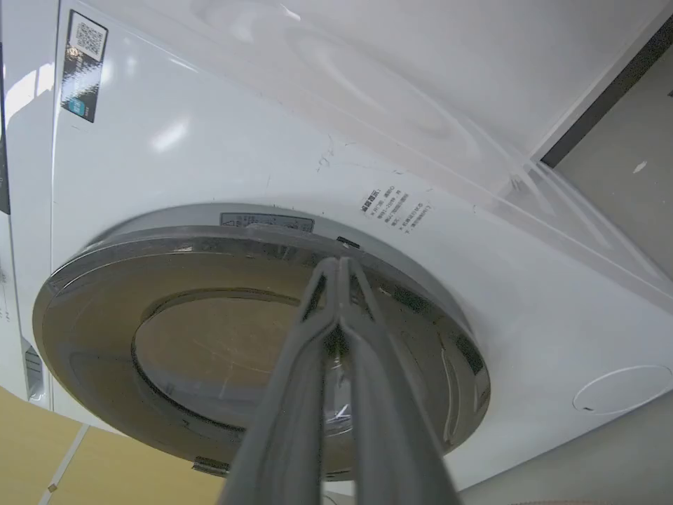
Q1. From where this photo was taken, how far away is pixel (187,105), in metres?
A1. 0.22 m

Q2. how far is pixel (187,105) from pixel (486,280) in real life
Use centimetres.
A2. 27 cm

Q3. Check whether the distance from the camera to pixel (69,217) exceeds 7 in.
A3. yes

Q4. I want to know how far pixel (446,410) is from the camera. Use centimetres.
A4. 35 cm

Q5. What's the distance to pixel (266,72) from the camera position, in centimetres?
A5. 23 cm

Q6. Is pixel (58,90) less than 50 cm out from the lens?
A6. yes

